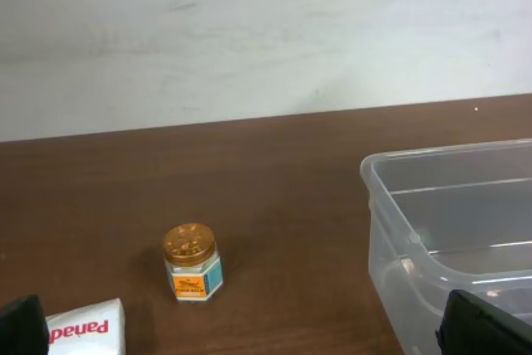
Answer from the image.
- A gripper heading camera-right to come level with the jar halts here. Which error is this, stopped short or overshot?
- Overshot
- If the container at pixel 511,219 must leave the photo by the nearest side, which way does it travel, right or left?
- Right
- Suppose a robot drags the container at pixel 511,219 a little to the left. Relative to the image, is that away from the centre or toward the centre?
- Toward the centre
